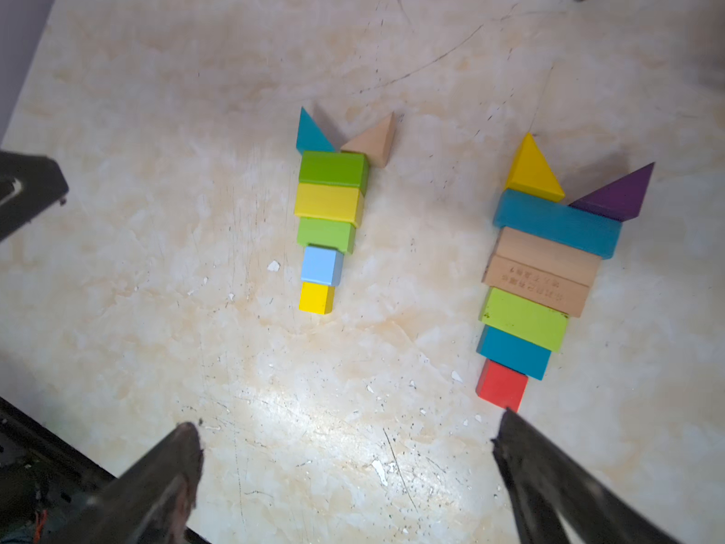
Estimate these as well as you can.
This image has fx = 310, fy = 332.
Question: Tell me which of pixel (578, 437) and pixel (164, 397) is more distant from the lens.
(1) pixel (578, 437)
(2) pixel (164, 397)
Answer: 2

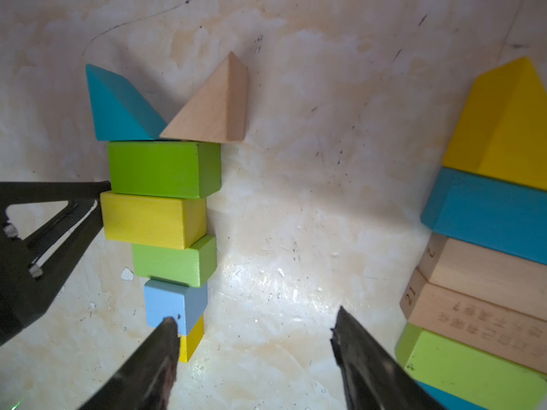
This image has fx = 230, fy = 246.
Question: Tell me which of pixel (472, 13) and pixel (227, 392) is more distant from the lens.
(1) pixel (472, 13)
(2) pixel (227, 392)
Answer: 2

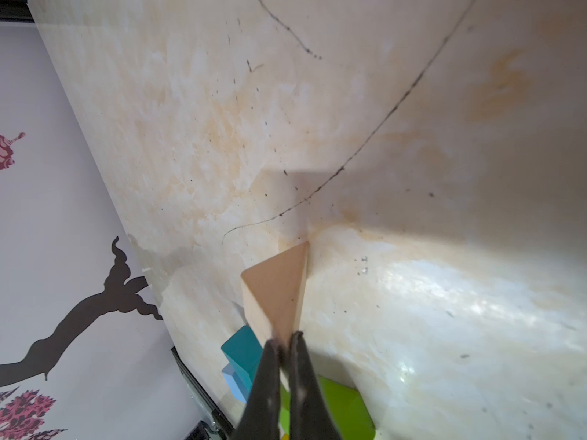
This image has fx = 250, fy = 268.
Question: Tell me which of pixel (218, 285) and pixel (504, 162) is more distant from the lens.
(1) pixel (218, 285)
(2) pixel (504, 162)
Answer: 1

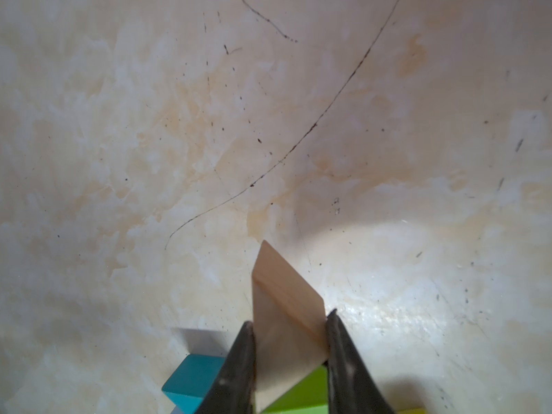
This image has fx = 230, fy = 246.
Question: Tell me which of pixel (403, 177) and pixel (137, 19) is more distant from the lens.
(1) pixel (403, 177)
(2) pixel (137, 19)
Answer: 2

